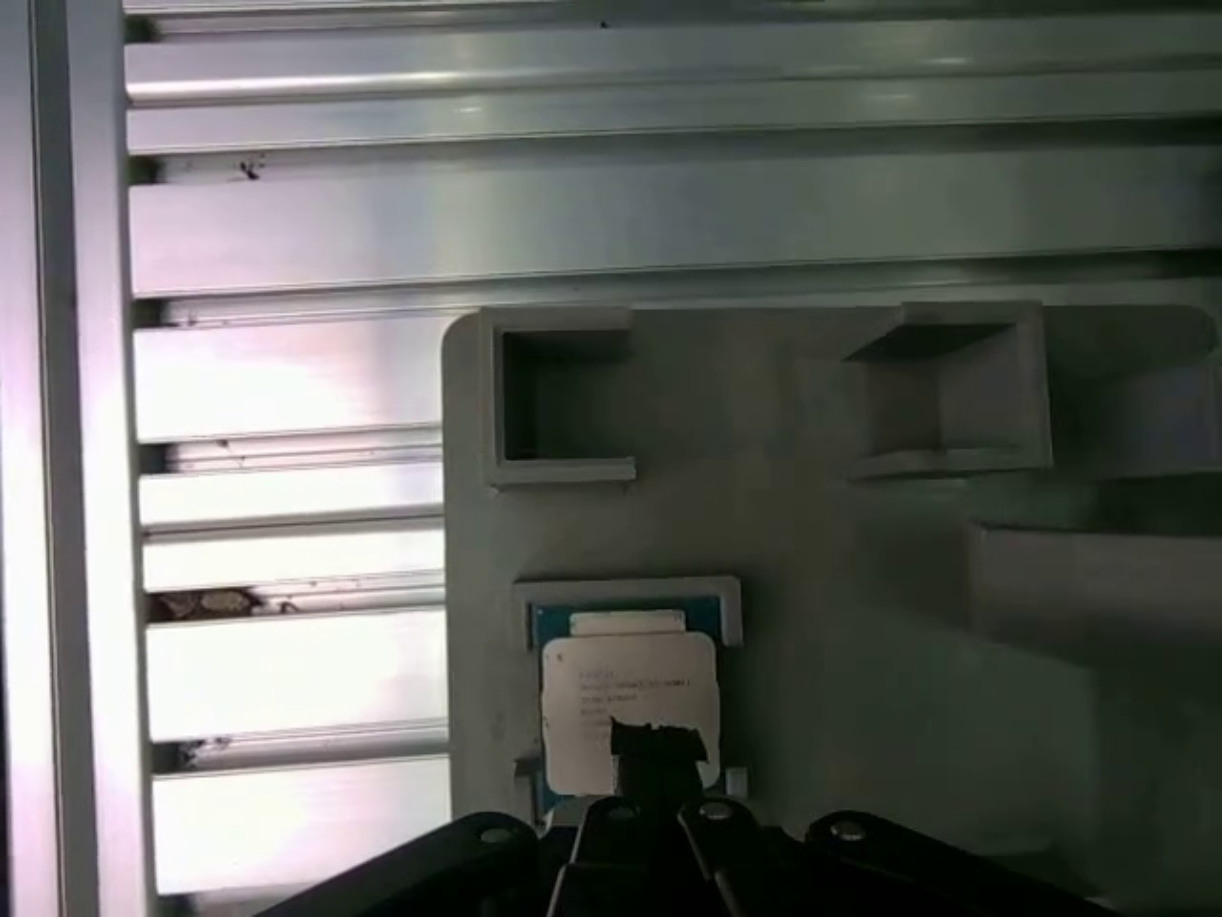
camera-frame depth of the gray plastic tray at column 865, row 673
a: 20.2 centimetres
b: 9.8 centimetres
a
